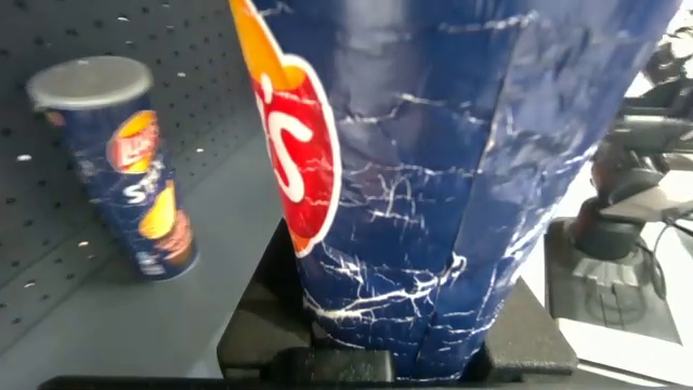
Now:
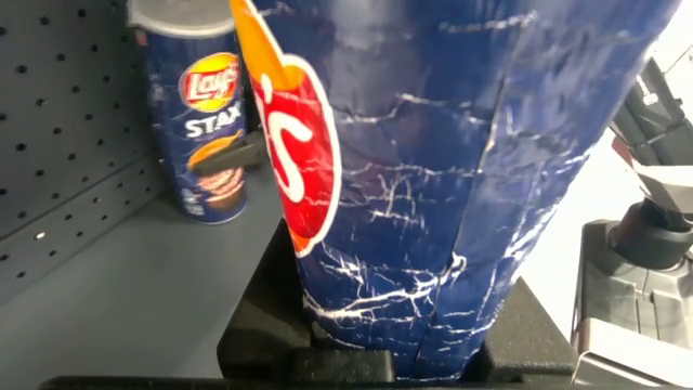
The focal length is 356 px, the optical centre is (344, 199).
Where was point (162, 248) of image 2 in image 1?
[115, 318]
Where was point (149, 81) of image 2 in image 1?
[75, 159]
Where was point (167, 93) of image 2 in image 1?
[98, 166]
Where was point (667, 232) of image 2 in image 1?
[617, 224]
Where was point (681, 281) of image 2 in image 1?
[637, 268]
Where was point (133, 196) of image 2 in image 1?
[78, 270]
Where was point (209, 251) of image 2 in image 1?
[166, 314]
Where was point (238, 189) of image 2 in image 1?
[190, 244]
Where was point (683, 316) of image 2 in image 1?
[643, 302]
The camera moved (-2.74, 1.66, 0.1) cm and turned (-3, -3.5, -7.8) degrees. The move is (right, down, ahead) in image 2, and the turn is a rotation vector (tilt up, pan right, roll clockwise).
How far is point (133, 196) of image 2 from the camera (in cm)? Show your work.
Match in image 1: (78, 270)
Lens distortion: small
Without the rotation = (78, 270) rotated by (3, 3.5, 7.8) degrees = (106, 215)
Disparity in x = 106 - 133 = -27 px
Pixels from centre = 106 - 344 = -238 px
Depth = (focal length * move right - pixels from centre * move ahead) / disparity = (356 * (-2.74) - (-238) * 0.1) / (-27) = (-975.44 - (-23.8)) / (-27) = -951.64 / (-27) = 35.2 cm
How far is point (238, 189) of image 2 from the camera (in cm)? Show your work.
Match in image 1: (190, 244)
Lens distortion: small
Without the rotation = (190, 244) rotated by (3, 3.5, 7.8) degrees = (212, 205)
Disparity in x = 212 - 238 = -26 px
Pixels from centre = 212 - 344 = -132 px
Depth = (focal length * move right - pixels from centre * move ahead) / disparity = (356 * (-2.74) - (-132) * 0.1) / (-26) = (-975.44 - (-13.2)) / (-26) = -962.24 / (-26) = 37.0 cm
